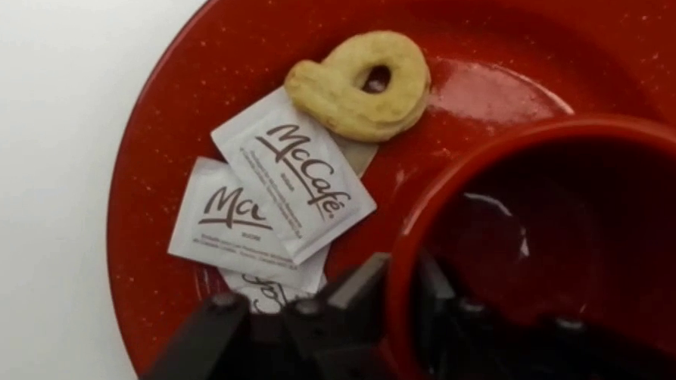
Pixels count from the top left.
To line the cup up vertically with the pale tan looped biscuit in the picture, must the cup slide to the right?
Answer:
no
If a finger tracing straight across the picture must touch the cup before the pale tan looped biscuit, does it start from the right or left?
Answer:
right
